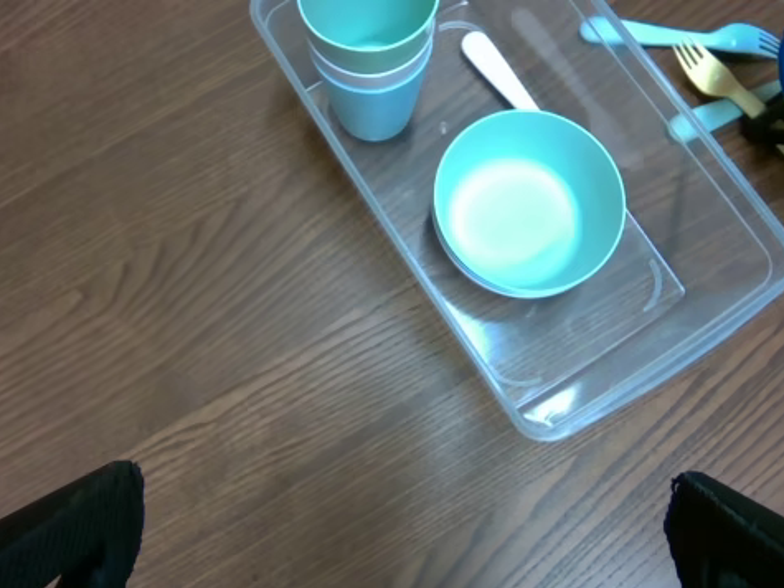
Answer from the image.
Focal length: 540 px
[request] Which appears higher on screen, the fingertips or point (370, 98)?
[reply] point (370, 98)
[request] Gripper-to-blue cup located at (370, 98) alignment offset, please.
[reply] left 0.023 m, then up 0.039 m
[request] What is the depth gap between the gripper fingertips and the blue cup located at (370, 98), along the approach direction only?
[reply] 0.275 m
